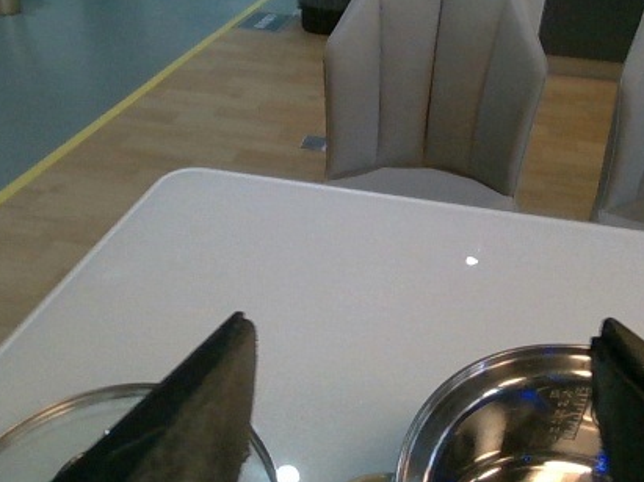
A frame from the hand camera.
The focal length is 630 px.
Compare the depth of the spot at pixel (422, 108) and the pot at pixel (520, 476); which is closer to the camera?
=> I'd say the pot at pixel (520, 476).
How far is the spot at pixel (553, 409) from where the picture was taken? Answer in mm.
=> Somewhere near 389 mm.
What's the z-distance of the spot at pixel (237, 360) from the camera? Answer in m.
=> 0.098 m, roughly.
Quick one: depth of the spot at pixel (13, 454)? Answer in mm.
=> 494 mm.
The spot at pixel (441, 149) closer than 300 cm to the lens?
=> Yes
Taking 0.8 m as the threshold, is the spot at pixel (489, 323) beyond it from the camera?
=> No
